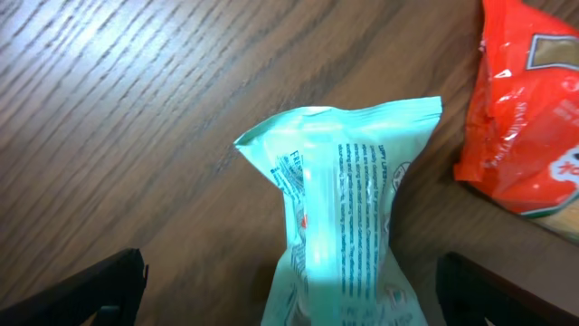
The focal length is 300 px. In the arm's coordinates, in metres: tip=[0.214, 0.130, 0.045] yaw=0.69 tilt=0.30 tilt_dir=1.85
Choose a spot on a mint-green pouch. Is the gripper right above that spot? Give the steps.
Mint-green pouch: pixel (335, 154)
Where the gripper would land: (275, 206)
Gap right in the image ≈ 0.020 m
Gap up in the image ≈ 0.033 m
Image right, in the arm's axes = (cos(yaw), sin(yaw)) = (cos(0.69), sin(0.69)) = (0.771, 0.637)
Image up, in the arm's axes = (-sin(yaw), cos(yaw)) = (-0.637, 0.771)
Move = gap right × image right + gap up × image up = 0.020 × (0.771, 0.637) + 0.033 × (-0.637, 0.771) = (-0.006, 0.038) m
New position = tip + move = (0.214, 0.130) + (-0.006, 0.038) = (0.208, 0.168) m
Length of the move = √((-0.006)² + 0.038²) = 0.038 m
Lined up (within 0.02 m)? 0.038 ≥ 0.02, so no
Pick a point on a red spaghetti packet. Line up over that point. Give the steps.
Red spaghetti packet: pixel (519, 158)
Where the gripper would land: (275, 206)
Gap right in the image ≈ 0.105 m
Gap up in the image ≈ 0.030 m
Image right, in the arm's axes = (cos(yaw), sin(yaw)) = (cos(0.69), sin(0.69)) = (0.771, 0.637)
Image up, in the arm's axes = (-sin(yaw), cos(yaw)) = (-0.637, 0.771)
Move = gap right × image right + gap up × image up = 0.105 × (0.771, 0.637) + 0.030 × (-0.637, 0.771) = (0.062, 0.090) m
New position = tip + move = (0.214, 0.130) + (0.062, 0.090) = (0.276, 0.220) m
Length of the move = √(0.062² + 0.090²) = 0.109 m
Lined up before moving (within 0.02 m)? 0.109 ≥ 0.02, so no
